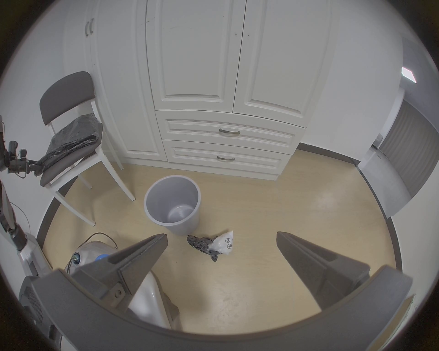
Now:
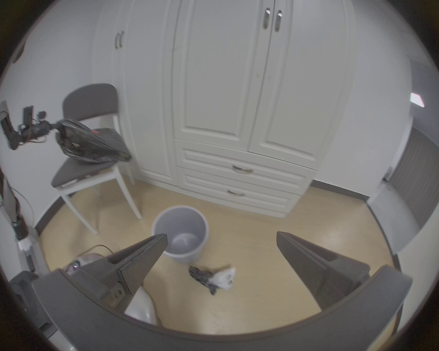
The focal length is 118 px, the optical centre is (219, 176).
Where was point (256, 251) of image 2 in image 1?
[252, 213]
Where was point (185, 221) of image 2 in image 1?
[177, 192]
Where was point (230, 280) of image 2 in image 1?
[229, 244]
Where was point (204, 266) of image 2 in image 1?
[203, 234]
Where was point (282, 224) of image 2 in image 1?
[275, 187]
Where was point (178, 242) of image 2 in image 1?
[174, 215]
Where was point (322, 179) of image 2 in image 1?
[311, 143]
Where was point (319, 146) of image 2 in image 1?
[306, 103]
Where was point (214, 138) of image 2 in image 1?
[196, 103]
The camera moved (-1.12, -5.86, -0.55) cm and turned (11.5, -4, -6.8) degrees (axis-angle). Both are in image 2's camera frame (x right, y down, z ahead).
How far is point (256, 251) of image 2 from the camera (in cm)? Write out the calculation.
Same point in image 1: (252, 213)
Lens distortion: too large to triangulate
Depth by eye: about 60.2 cm
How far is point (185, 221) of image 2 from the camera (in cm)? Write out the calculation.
Same point in image 1: (177, 192)
Lens distortion: small
With the camera's turn undone = (177, 192) rotated by (-11.5, 4, 6.8) degrees = (181, 212)
Parallax in y = 212 - 221 = -9 px, too small to triangulate
Depth by eye: about 56.9 cm
